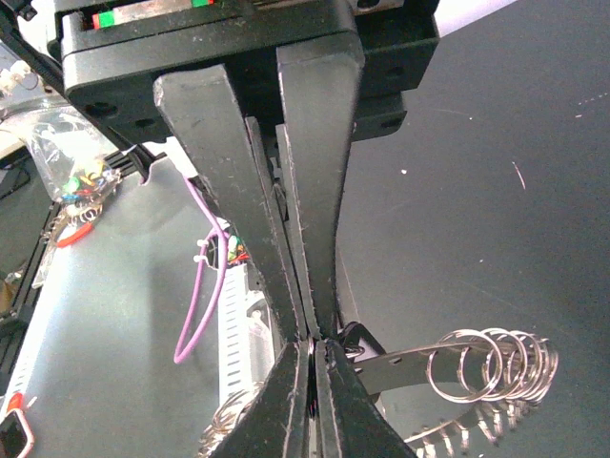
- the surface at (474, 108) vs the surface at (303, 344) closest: The surface at (303, 344)
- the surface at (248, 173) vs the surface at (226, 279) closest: The surface at (248, 173)
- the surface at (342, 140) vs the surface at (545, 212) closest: The surface at (342, 140)
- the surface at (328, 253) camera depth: 0.093 meters
